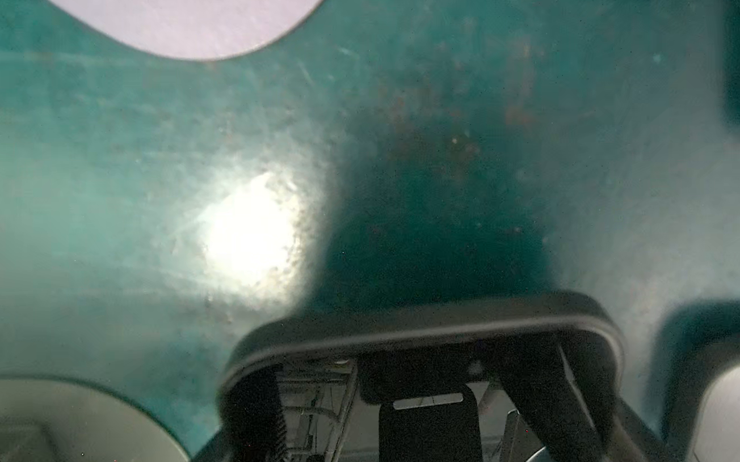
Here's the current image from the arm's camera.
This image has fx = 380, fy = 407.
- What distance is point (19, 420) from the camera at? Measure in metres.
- Point (19, 420) sits about 0.119 m away.
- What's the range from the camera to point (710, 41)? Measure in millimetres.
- Maybe 59 mm.
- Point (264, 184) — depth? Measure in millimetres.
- I'd say 85 mm.
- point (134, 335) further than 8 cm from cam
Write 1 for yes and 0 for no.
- 1
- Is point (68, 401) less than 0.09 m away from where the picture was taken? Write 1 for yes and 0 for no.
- 0
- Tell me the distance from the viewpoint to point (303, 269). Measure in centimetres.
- It's roughly 9.2 cm from the lens.
